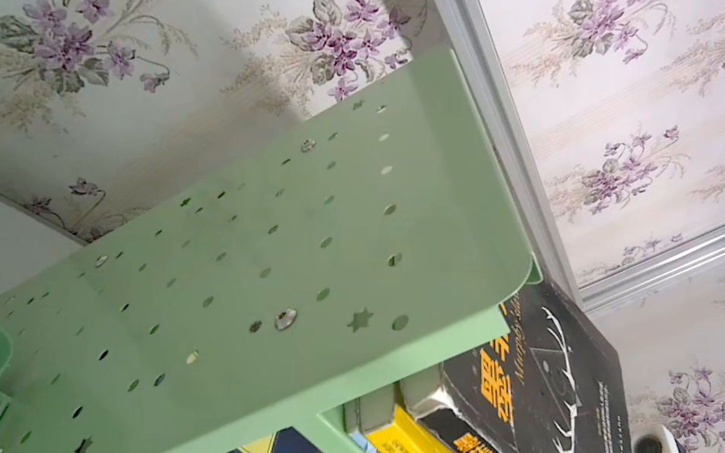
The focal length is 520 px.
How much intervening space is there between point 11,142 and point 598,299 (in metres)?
0.759

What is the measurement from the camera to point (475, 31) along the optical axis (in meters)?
0.401

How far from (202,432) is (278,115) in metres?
0.377

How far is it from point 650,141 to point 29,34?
2.024 ft

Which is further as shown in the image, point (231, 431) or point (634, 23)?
point (634, 23)

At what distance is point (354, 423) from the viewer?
180 mm

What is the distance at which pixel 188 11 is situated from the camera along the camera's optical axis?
0.438 metres

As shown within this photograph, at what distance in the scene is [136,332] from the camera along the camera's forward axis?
25.1cm

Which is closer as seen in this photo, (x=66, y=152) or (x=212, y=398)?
(x=212, y=398)

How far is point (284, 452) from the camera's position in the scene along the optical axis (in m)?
0.338

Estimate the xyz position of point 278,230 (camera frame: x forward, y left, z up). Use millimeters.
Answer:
(247, 37, -3)

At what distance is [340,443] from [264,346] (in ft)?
0.140

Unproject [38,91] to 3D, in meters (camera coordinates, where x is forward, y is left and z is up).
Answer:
(0.444, 0.241, 0.090)

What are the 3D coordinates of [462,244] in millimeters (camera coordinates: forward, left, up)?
(170, -34, -6)

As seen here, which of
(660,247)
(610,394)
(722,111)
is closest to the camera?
(610,394)

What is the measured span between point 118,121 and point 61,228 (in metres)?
0.120

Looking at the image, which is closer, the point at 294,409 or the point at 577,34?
the point at 294,409

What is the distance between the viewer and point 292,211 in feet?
0.830

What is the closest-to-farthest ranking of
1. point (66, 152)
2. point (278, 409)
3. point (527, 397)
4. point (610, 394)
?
1. point (278, 409)
2. point (527, 397)
3. point (610, 394)
4. point (66, 152)

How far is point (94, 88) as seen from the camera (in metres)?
0.456

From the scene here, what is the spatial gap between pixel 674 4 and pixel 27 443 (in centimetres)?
59.3

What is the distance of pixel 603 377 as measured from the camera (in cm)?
32.5

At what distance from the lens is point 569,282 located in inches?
28.38
